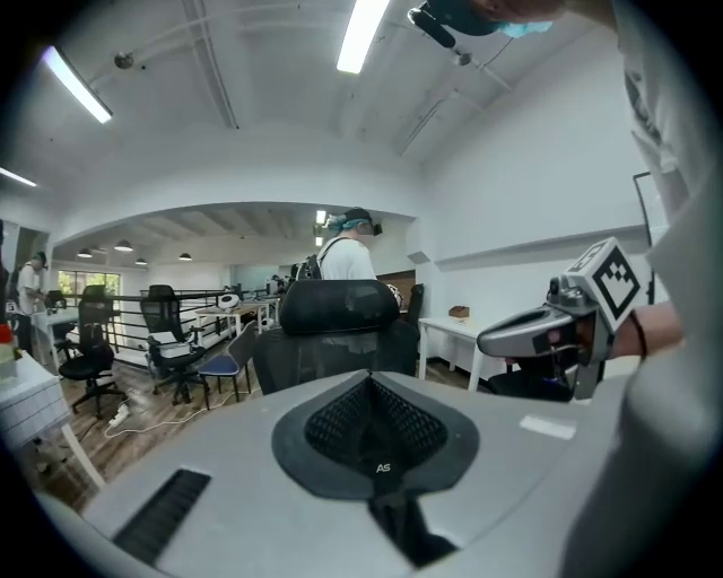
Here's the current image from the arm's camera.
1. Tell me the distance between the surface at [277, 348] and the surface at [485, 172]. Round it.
About 2.2 metres.
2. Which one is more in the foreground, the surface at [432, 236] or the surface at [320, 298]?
The surface at [320, 298] is nearer the lens.
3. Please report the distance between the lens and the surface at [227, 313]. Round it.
Maybe 2.2 metres.
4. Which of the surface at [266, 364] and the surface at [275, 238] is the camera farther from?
That's the surface at [275, 238].
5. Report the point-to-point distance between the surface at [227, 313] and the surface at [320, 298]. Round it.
Looks like 2.7 metres.
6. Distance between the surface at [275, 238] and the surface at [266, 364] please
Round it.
roughly 5.7 metres
